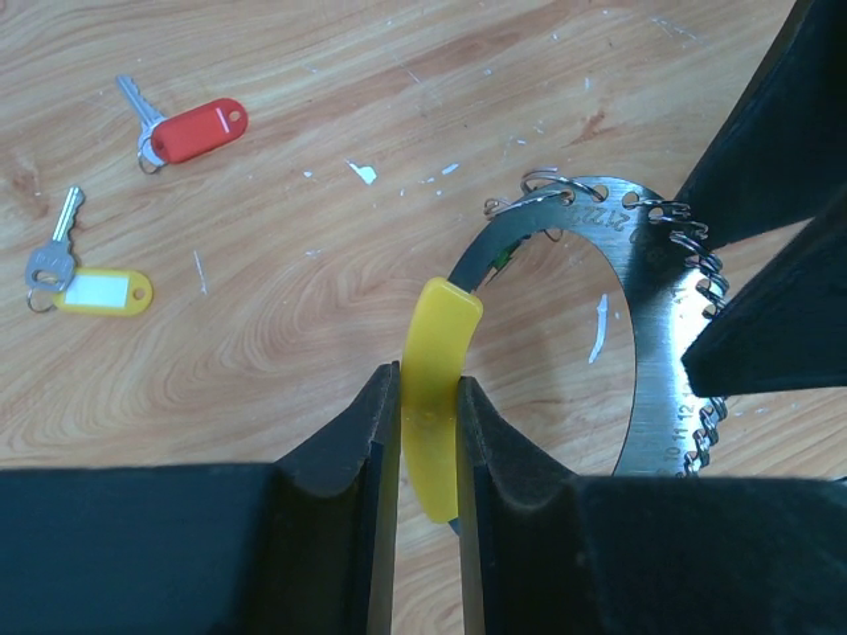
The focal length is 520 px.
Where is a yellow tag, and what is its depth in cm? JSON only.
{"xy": [98, 291], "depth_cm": 24.8}
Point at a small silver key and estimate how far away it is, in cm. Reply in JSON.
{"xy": [50, 265], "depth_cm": 24.9}
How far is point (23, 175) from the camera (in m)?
0.26
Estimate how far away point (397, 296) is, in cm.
25.0
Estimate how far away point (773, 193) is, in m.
0.14
